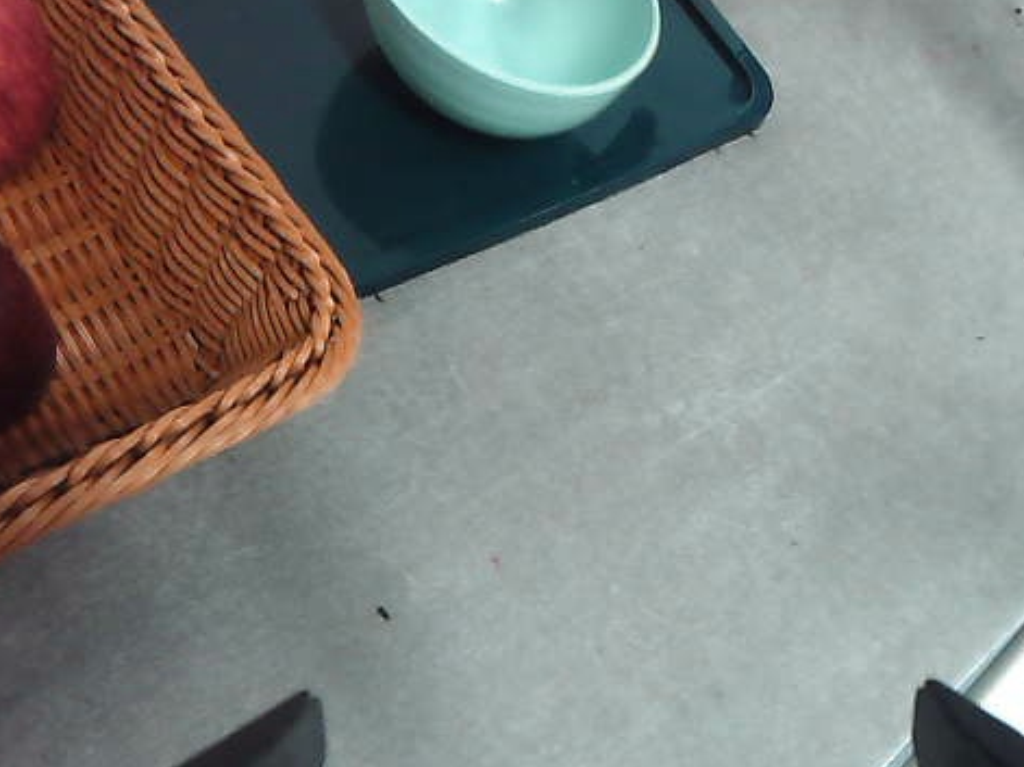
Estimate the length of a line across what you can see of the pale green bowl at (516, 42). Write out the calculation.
Actual size ≈ 10.6 cm
Edge pixels: (381, 46), (655, 46)
Size in pixels = 655 - 381 = 274 px
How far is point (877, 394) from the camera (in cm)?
44.9
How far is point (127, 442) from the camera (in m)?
0.254
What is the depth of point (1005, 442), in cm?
46.7
